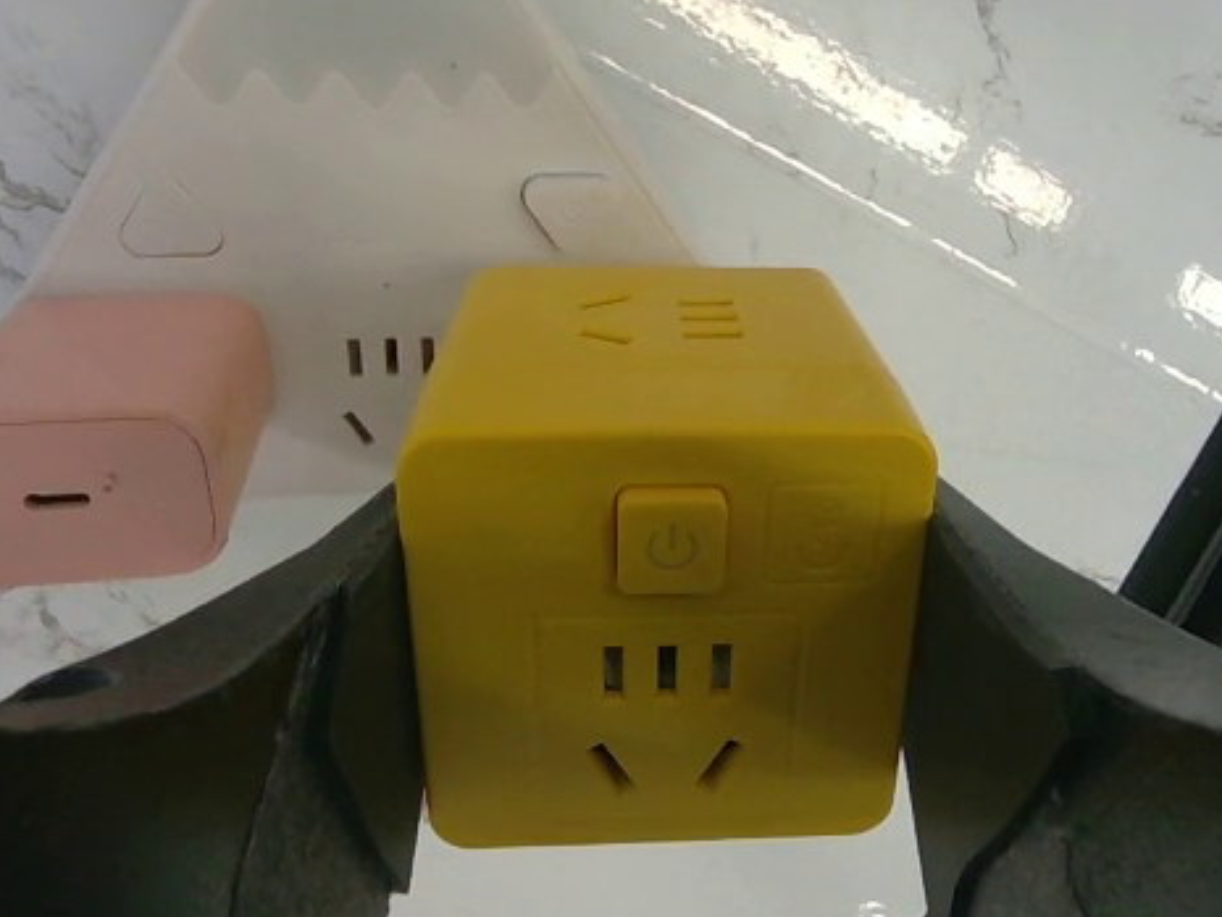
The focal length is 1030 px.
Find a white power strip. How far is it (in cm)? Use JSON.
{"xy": [363, 127], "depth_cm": 16.6}
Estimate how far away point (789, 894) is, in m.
0.27
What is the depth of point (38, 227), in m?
0.20
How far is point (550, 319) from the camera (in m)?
0.14
